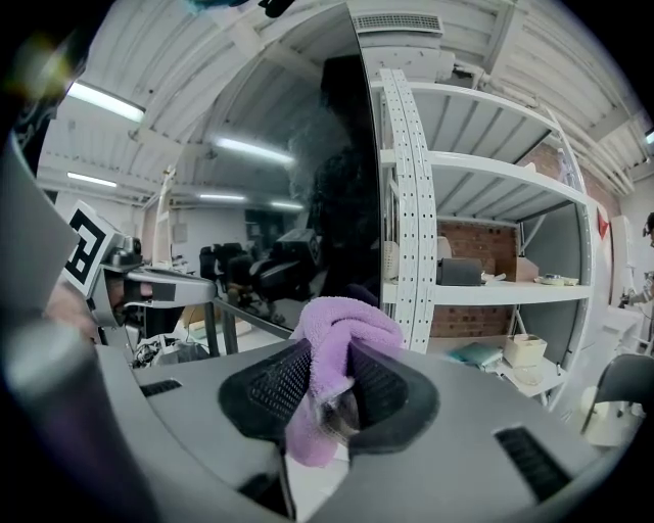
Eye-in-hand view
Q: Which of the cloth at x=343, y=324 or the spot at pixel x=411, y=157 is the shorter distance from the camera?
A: The cloth at x=343, y=324
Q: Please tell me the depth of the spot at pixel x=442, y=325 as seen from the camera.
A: 94.5 centimetres
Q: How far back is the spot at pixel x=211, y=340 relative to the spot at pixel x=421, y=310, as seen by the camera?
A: 20.9 centimetres
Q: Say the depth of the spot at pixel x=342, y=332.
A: 9.7 centimetres
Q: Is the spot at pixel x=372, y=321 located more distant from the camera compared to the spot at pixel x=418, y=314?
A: No
